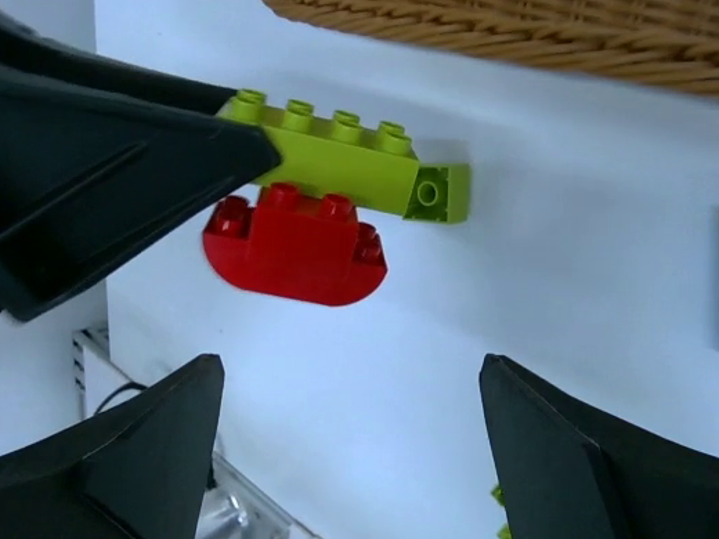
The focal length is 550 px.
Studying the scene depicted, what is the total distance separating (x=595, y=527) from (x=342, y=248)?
112 mm

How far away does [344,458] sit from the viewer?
414 millimetres

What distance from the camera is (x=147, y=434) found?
9.5 cm

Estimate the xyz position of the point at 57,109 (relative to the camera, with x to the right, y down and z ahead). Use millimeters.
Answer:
(-80, -42, 144)

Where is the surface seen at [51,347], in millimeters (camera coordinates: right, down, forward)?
(-418, 106, 732)

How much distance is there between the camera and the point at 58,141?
0.147 m

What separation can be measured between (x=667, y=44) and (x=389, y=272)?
0.674 feet

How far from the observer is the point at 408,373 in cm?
35.8

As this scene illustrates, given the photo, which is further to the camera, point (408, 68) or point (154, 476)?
point (408, 68)

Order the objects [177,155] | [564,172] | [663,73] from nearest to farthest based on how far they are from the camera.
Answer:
[177,155] < [663,73] < [564,172]

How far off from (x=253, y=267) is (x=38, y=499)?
0.384 feet

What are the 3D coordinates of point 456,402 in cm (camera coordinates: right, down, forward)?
(6.1, 8.3, 33.6)

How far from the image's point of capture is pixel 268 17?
38.4 centimetres

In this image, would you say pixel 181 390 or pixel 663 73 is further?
pixel 663 73

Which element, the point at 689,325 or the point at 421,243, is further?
the point at 421,243

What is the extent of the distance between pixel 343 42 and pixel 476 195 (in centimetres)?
13.3

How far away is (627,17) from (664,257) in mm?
106

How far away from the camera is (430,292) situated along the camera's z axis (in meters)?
0.334

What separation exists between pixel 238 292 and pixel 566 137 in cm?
30.0

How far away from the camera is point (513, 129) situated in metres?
0.282

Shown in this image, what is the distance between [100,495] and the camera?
77 mm

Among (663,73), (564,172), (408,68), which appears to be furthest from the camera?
(408,68)

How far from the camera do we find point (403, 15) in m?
0.246
